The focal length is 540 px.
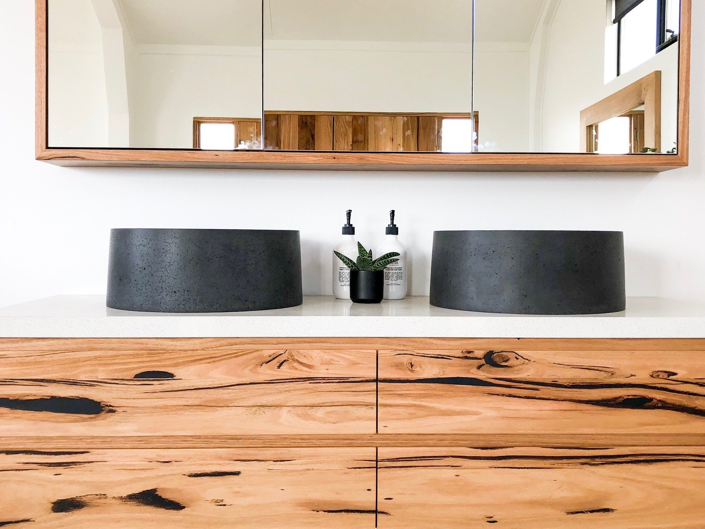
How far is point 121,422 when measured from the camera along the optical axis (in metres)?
0.97

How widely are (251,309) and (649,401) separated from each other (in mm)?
762

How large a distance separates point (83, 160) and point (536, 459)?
44.8 inches

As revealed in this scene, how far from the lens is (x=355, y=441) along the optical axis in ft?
3.22

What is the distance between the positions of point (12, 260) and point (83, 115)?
409 millimetres

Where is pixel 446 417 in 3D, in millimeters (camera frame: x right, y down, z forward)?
(171, 276, 978)

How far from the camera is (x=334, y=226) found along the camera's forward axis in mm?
1364

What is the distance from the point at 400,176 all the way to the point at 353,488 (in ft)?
2.42

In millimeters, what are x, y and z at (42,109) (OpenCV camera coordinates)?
(-685, -343, 1215)

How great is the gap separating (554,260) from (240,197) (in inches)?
29.6

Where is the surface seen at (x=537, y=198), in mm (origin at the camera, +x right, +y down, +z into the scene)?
(464, -165, 1354)

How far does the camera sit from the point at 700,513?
990mm

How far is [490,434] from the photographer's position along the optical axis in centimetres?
99

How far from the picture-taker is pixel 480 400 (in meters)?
0.98

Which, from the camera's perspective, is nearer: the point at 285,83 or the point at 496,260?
the point at 496,260

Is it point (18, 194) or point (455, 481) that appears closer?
point (455, 481)

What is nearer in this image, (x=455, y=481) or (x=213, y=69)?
(x=455, y=481)

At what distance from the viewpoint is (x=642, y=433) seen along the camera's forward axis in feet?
3.22

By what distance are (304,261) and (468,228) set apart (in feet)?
1.39

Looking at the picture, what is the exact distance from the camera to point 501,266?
1051 mm

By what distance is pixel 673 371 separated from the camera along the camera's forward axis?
3.21 ft
